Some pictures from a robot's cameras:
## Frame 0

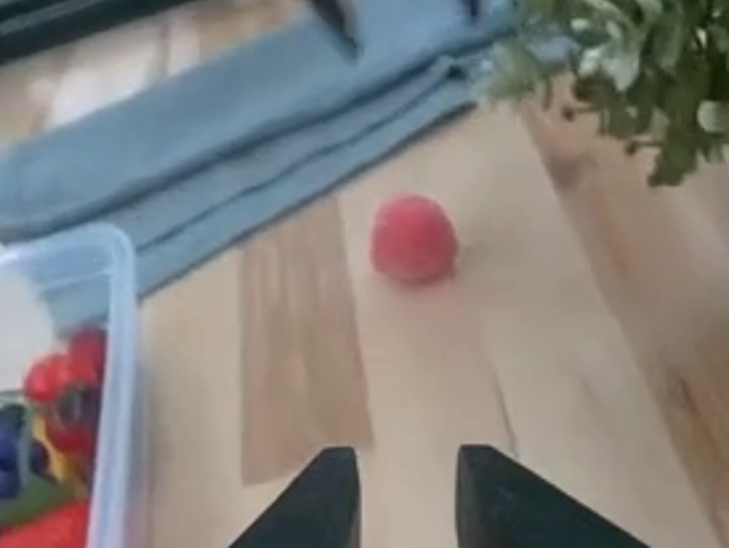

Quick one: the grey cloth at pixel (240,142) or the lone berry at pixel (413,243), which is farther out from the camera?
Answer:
the grey cloth
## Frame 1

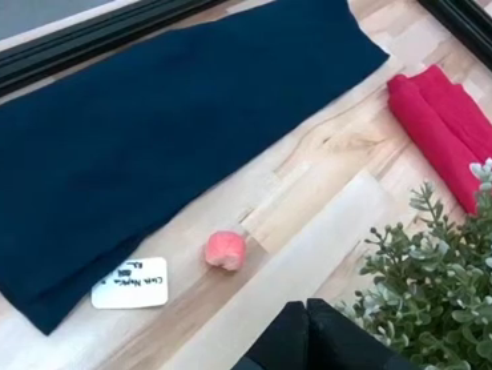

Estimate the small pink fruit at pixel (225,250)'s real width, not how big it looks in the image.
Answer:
about 29 millimeters
